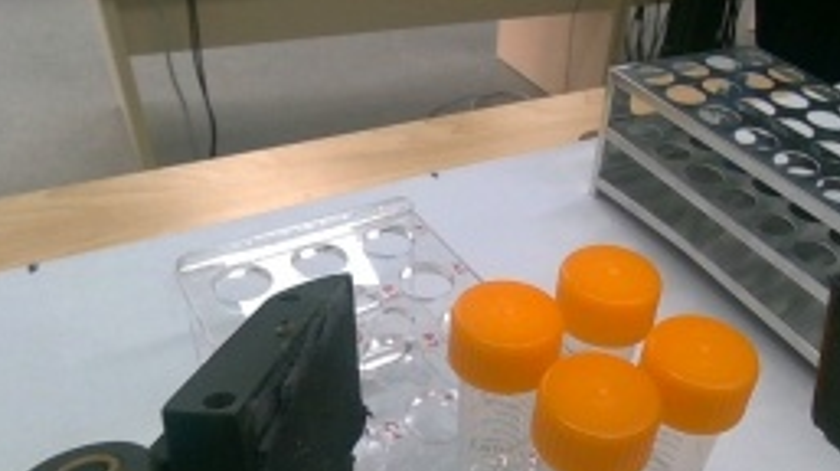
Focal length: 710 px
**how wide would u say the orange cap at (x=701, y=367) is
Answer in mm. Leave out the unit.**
18

